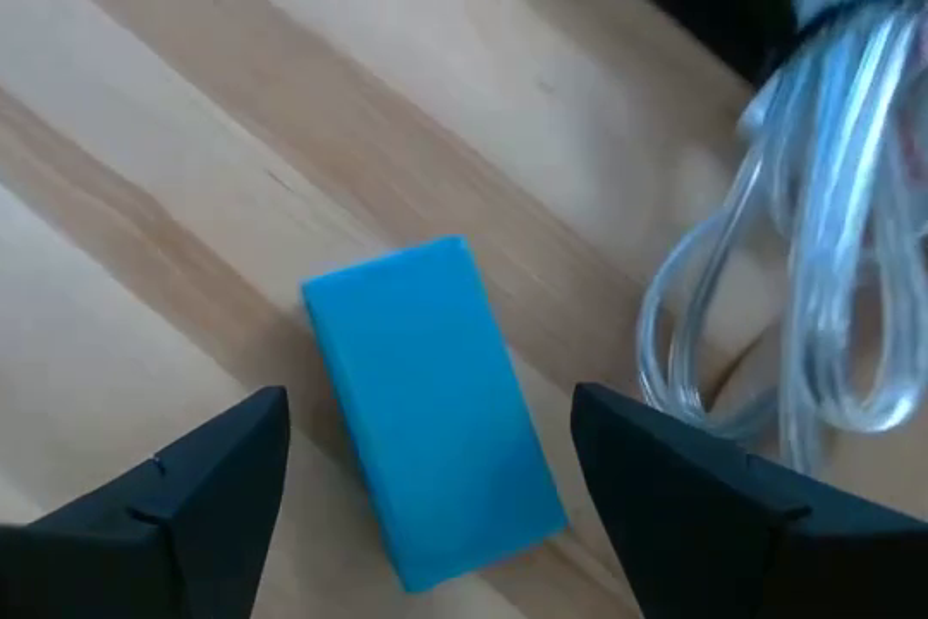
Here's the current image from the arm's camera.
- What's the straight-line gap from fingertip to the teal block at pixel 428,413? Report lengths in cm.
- 0.9 cm
